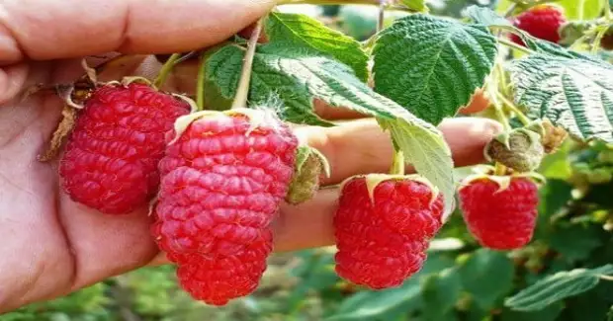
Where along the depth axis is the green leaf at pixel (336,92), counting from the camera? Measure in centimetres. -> It's 32.6 centimetres away.
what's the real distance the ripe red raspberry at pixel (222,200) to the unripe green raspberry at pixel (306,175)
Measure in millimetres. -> approx 37 millimetres
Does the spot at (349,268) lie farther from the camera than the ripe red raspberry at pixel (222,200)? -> Yes
